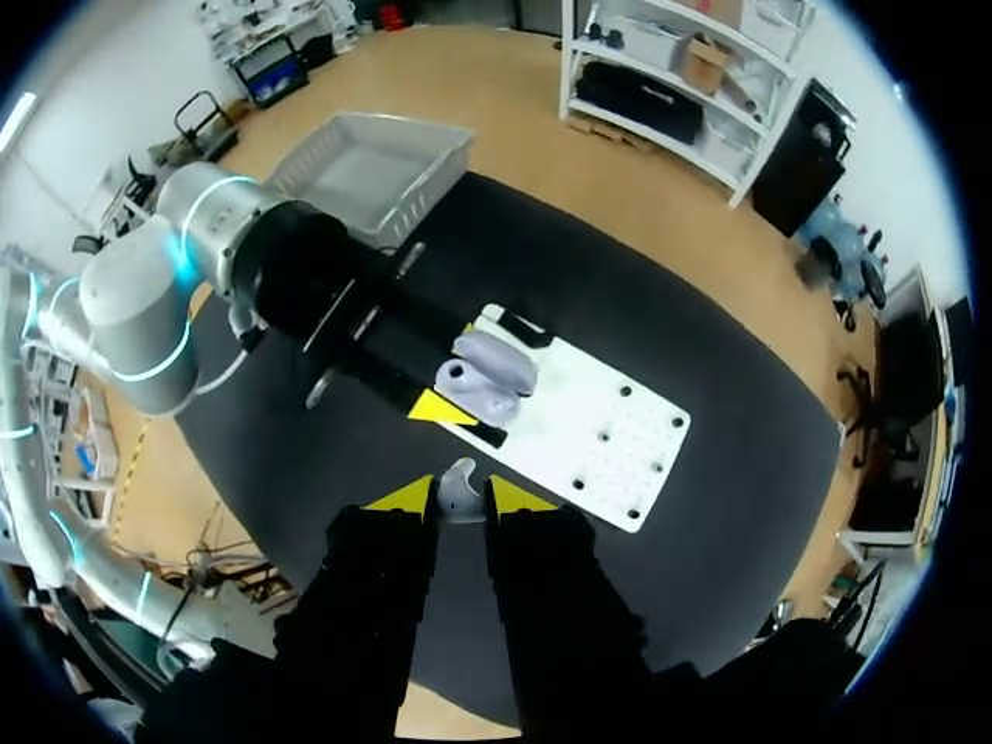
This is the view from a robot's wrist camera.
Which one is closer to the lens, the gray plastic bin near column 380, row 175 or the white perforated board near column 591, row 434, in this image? the white perforated board
